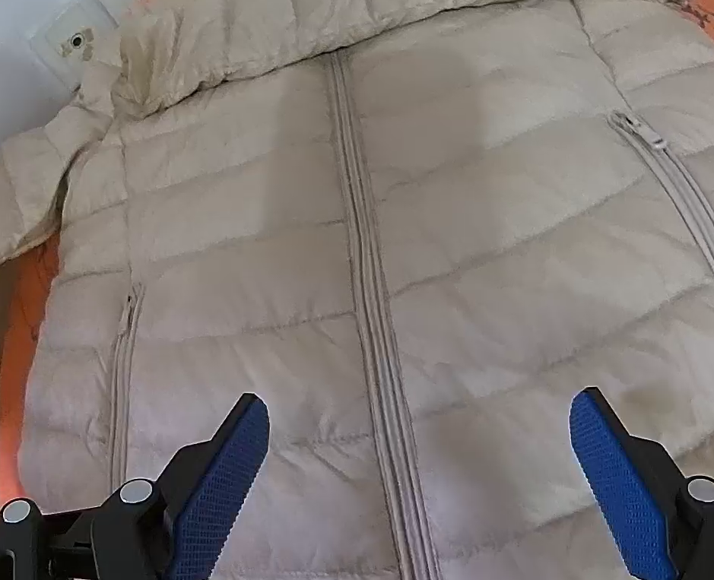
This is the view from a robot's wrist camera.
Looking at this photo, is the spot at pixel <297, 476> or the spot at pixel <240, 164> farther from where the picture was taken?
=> the spot at pixel <240, 164>
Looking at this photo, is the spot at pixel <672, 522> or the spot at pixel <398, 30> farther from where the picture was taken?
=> the spot at pixel <398, 30>
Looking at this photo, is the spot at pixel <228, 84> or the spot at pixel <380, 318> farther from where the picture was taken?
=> the spot at pixel <228, 84>
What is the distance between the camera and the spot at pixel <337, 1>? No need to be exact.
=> 24 cm
